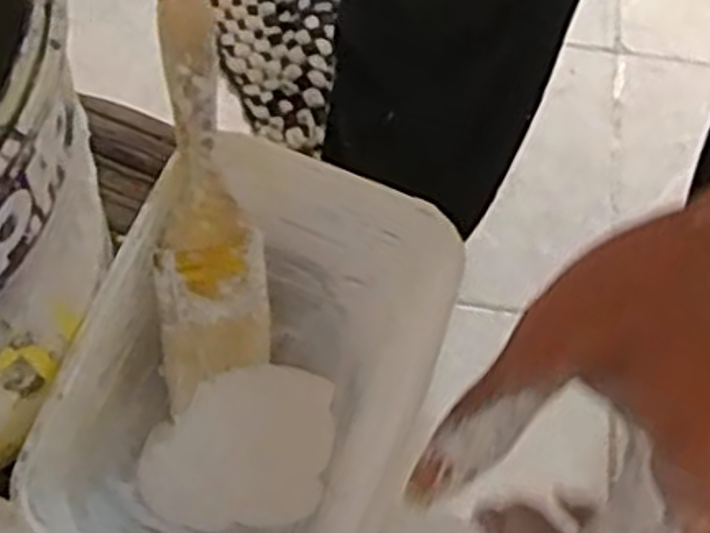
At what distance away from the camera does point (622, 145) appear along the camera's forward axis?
1.01 m

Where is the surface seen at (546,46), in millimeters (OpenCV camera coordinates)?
(127, -146, 704)

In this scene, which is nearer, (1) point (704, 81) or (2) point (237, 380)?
(2) point (237, 380)

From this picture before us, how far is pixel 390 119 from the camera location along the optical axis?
2.015 feet

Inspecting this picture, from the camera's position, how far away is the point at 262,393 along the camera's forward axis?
39.9cm

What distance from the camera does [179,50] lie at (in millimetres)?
378

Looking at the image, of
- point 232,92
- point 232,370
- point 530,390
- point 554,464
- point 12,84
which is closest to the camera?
point 12,84

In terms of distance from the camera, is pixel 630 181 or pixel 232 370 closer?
pixel 232 370

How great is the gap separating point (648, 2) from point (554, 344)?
91.8cm

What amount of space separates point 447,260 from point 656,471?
0.15 meters

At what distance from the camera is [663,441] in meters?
0.25

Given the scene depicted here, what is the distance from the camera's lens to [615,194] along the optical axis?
0.98m

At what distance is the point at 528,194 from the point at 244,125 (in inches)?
11.04

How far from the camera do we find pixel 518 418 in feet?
0.90

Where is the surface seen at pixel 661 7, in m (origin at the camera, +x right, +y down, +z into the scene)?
(0.319, -0.270, 1.110)

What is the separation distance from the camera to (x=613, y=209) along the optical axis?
974 millimetres

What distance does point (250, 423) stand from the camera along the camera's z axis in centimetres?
39.5

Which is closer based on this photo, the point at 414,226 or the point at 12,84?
the point at 12,84

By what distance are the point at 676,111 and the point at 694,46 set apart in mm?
93

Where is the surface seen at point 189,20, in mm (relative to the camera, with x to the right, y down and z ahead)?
(-61, -90, 378)

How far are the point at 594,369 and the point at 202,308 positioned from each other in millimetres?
167

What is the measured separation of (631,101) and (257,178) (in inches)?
28.81

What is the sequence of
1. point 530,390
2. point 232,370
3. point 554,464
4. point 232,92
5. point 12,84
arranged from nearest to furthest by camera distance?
point 12,84 < point 530,390 < point 232,370 < point 554,464 < point 232,92
